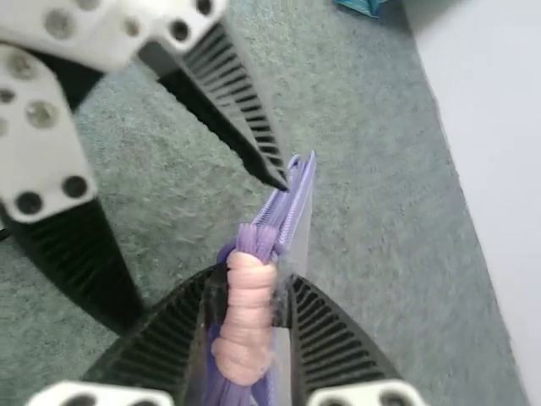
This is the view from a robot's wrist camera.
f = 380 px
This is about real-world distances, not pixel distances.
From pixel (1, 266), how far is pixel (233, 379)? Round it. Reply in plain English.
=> Around 23 cm, point to point.
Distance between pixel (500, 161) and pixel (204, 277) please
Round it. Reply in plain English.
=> 49 cm
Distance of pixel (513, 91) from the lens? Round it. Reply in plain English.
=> Depth: 47 cm.
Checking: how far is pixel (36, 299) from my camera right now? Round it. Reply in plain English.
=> Depth: 26 cm.
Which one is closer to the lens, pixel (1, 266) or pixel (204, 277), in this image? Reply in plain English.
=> It's pixel (204, 277).
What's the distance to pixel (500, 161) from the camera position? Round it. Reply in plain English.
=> Somewhere near 49 cm.
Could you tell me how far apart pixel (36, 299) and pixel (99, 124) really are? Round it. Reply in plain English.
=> It comes to 14 cm.
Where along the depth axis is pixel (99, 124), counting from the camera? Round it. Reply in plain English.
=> It's roughly 31 cm from the lens.
